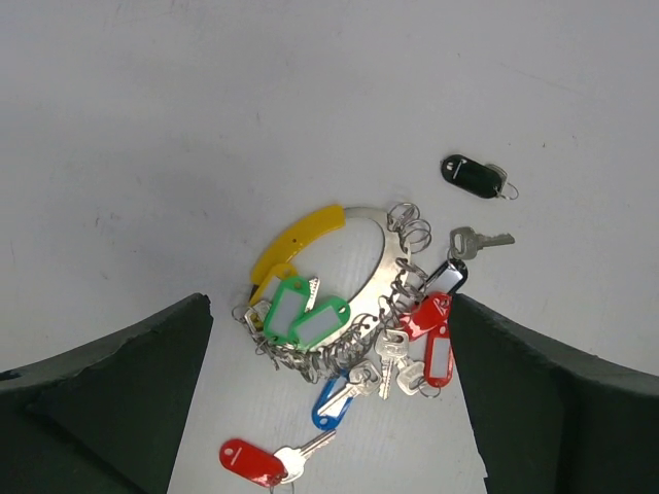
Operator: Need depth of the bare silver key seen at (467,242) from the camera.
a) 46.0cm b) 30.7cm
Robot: b
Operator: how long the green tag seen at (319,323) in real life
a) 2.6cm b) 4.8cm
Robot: b
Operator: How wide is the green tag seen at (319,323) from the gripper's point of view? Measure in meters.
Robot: 0.021m
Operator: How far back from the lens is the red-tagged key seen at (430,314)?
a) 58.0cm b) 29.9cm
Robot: b
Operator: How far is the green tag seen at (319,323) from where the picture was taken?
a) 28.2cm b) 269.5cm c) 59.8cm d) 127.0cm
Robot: a
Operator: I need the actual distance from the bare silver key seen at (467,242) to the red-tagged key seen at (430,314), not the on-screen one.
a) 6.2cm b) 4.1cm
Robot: a
